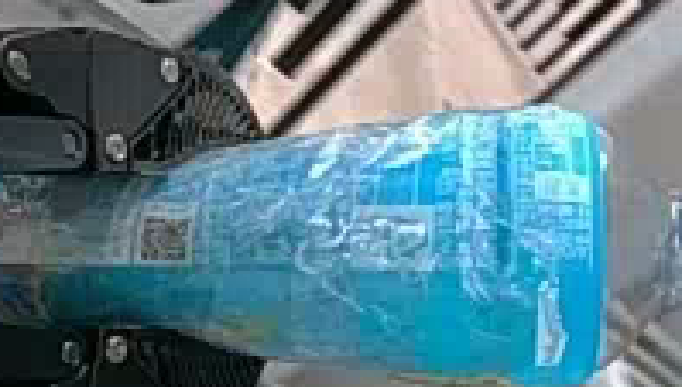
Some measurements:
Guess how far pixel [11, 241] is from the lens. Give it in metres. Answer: Somewhere near 0.172 m.
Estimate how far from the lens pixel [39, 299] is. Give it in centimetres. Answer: Roughly 17.0 cm from the viewpoint.
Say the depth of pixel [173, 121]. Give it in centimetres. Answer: Close to 16.5 cm.
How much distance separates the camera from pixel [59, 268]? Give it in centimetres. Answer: Looks like 16.5 cm.
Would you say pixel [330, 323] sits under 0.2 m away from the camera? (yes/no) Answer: yes
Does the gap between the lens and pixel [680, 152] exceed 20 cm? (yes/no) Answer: yes
